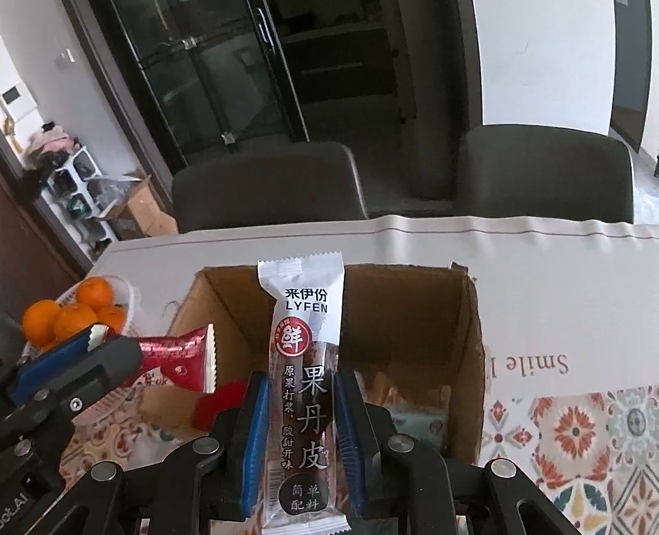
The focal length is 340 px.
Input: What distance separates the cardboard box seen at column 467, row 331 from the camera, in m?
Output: About 0.231 meters
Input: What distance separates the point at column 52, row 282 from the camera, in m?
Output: About 1.587 meters
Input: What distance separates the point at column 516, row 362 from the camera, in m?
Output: About 0.329 meters
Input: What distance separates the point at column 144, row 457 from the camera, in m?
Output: About 0.323 meters
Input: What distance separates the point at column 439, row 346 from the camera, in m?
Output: About 0.310 meters
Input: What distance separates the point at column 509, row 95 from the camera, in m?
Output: About 1.026 meters
